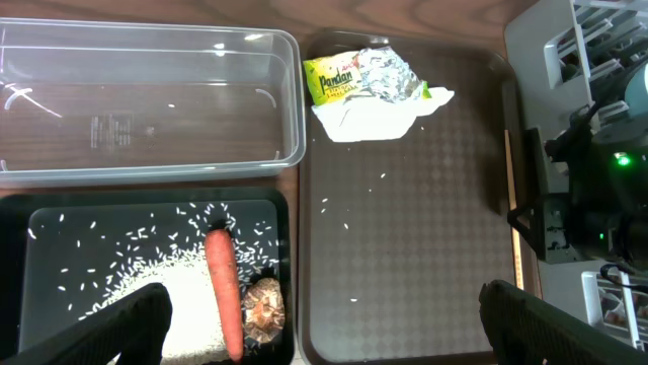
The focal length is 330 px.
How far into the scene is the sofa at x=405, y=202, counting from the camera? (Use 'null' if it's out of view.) null
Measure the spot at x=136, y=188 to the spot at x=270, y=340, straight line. 0.213 m.
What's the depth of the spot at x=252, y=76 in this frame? 0.373 m.
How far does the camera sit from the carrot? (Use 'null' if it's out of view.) 0.328 m.
